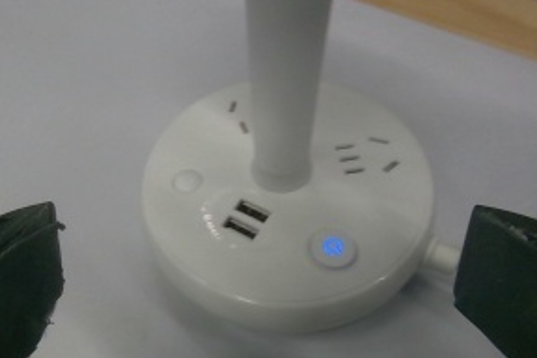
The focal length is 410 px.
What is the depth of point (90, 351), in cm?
15.9
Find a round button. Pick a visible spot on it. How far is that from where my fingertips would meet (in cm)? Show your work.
Where the fingertips would meet: pixel (247, 219), depth ≈ 11.2 cm
Round button: pixel (332, 247), depth ≈ 14.1 cm
Ahead = object depth - fingertip depth = 14.1 - 11.2 = 2.9 cm
Right of the fingertips ≈ 3.2 cm
Down from the fingertips ≈ 1.1 cm
Total distance = √(ahead² + right² + down²) = √(2.9² + 3.2² + 1.1²) = 4.5 cm
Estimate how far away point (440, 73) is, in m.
0.23
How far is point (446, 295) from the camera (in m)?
0.16
